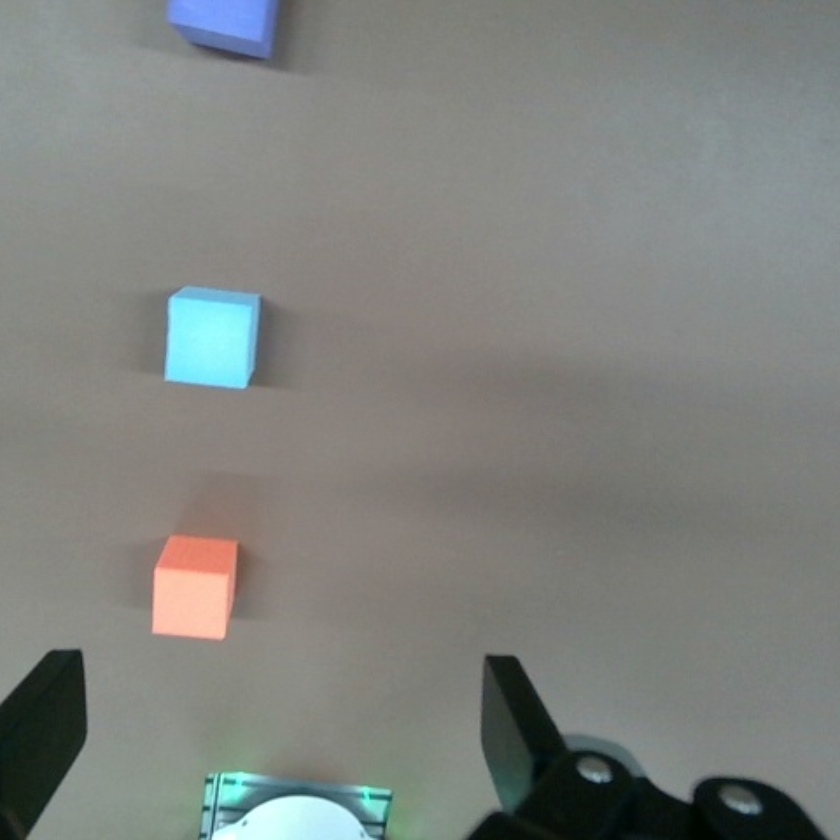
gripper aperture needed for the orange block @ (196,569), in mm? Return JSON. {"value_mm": 64}
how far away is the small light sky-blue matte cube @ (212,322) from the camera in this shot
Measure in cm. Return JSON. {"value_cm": 48.7}
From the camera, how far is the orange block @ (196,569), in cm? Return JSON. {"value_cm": 55.8}
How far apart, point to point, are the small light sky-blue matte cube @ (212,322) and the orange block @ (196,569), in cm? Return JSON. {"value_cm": 20.7}
